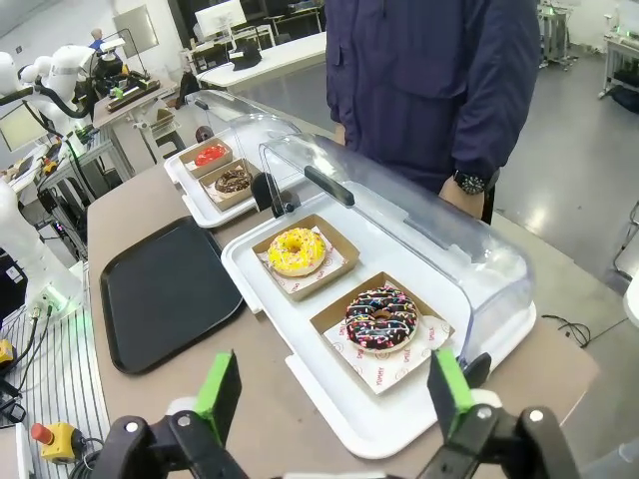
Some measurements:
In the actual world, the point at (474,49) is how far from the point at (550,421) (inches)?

About 20.7 in apart.

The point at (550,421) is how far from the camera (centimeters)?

Maybe 7.9 cm.

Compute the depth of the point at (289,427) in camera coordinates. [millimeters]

Roughly 413 mm from the viewpoint.

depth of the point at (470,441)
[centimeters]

Roughly 7.9 cm.

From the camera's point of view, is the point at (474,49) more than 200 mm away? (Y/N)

Y

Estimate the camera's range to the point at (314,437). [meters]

That's 0.394 m.

